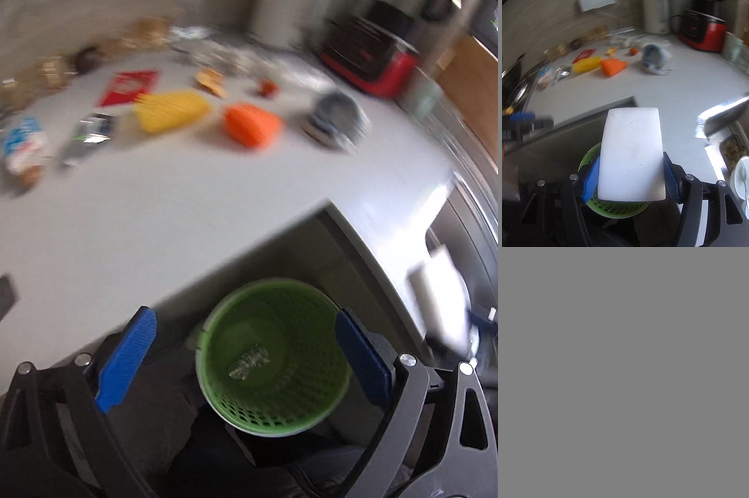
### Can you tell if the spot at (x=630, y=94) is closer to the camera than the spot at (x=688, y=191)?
No

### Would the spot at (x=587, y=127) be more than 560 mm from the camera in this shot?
No

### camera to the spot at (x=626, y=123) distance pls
128 mm

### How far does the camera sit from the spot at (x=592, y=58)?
361 mm

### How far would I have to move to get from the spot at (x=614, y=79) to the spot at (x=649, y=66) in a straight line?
109 mm

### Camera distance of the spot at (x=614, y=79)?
326 mm

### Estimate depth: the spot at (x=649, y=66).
295 mm

